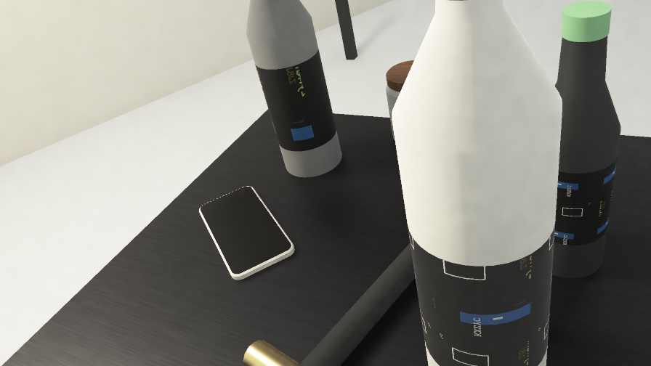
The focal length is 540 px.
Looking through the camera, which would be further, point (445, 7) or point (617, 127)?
point (617, 127)

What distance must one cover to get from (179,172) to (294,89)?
1943mm

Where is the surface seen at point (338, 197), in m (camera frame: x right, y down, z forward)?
(0.016, 0.018, 0.633)

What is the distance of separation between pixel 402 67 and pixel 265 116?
0.26m

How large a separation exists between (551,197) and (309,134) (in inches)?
15.26

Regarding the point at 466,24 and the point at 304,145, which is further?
the point at 304,145

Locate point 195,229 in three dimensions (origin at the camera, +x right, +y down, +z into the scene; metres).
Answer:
(-0.156, 0.055, 0.641)

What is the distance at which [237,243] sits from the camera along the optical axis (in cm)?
59.0

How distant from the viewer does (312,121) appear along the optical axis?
0.64m

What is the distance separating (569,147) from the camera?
39.7 centimetres

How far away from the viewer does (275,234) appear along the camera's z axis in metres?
0.59

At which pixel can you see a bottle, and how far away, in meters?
(584,141), 0.391 meters

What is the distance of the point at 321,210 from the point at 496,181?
36.9 centimetres

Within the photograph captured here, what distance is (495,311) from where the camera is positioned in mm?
320

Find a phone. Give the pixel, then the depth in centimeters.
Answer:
(245, 232), 60.2 centimeters

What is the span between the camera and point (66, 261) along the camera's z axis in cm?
208.0

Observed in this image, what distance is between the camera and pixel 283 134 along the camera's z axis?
2.138 ft

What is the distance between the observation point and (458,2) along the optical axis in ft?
0.80

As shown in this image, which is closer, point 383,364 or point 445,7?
point 445,7
